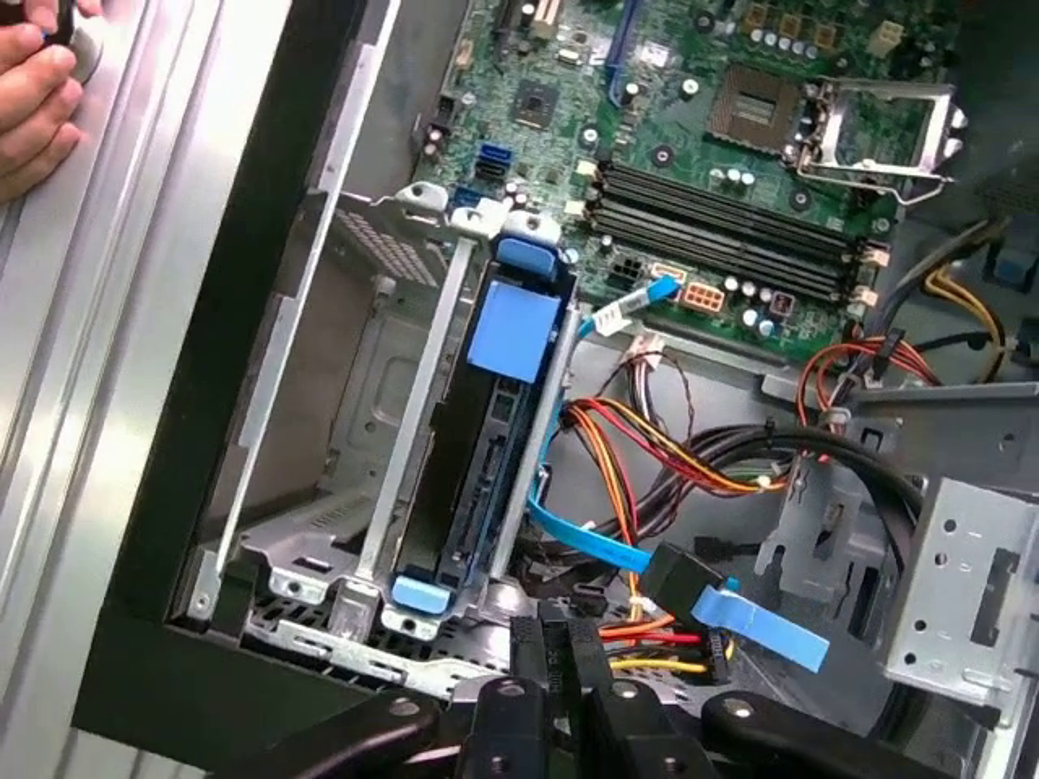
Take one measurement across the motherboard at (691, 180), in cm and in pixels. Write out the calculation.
Real size: about 24.1 cm
Edges: (431, 180), (905, 180)
Size in pixels = 905 - 431 = 474 px
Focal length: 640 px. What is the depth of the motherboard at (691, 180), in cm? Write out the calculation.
Distance from the camera = focal length * real size / size in pixels = 640 * 24.1 / 474 = 32.5 cm
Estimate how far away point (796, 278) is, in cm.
32.7
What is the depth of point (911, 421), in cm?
26.7
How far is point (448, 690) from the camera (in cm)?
18.0
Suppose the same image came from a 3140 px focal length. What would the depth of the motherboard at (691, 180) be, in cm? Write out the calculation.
Distance from the camera = focal length * real size / size in pixels = 3140 * 24.1 / 474 = 159.6 cm
